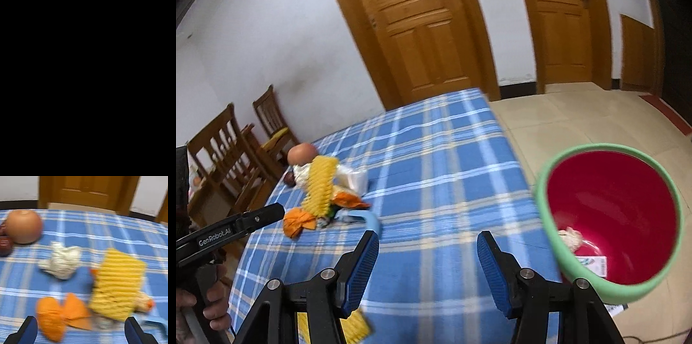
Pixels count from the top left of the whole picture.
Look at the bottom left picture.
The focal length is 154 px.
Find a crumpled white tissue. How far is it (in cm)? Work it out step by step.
Pixel: (61, 260)
Edge pixels: (52, 275), (71, 246)
Size in the image = √((71 − 52)² + (275 − 246)²) = 35 px
Real size ≈ 4.8 cm
Distance from the camera = focal length × real size ÷ size in the image = 154 × 4.8 ÷ 35 = 21.1 cm
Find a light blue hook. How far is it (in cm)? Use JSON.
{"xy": [157, 325], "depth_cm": 20.1}
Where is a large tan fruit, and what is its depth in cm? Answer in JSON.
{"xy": [23, 225], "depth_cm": 24.2}
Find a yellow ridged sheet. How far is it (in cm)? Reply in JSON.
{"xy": [117, 283], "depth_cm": 17.7}
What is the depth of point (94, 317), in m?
0.194
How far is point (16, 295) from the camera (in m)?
0.207
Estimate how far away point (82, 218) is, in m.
0.363
